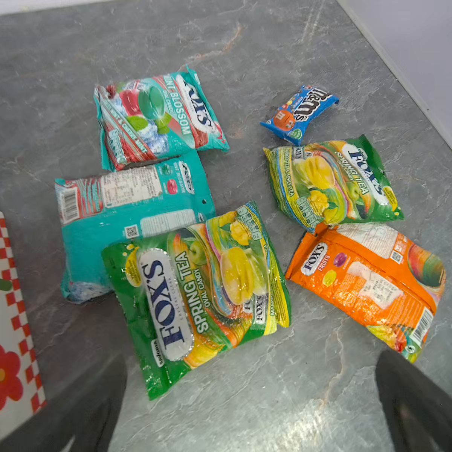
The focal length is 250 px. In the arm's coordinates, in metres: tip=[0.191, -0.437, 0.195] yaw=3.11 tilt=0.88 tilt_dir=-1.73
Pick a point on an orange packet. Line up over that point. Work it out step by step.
Orange packet: pixel (368, 281)
Where the gripper would land: (218, 352)
Gap right in the picture ≈ 0.155 m
Gap up in the picture ≈ 0.061 m
Picture right, in the arm's axes = (cos(yaw), sin(yaw)) = (cos(3.11), sin(3.11)) = (-1.000, 0.032)
Picture up, in the arm's axes = (-sin(yaw), cos(yaw)) = (-0.032, -1.000)
Move = gap right × picture right + gap up × picture up = 0.155 × (-1.000, 0.032) + 0.061 × (-0.032, -1.000) = (-0.157, -0.056) m
Goal = tip + move = (0.191, -0.437) + (-0.157, -0.056) = (0.034, -0.493) m
Length of the move = √((-0.157)² + (-0.056)²) = 0.167 m
Lined up before the move (within 0.02 m)? 0.167 ≥ 0.02, so no
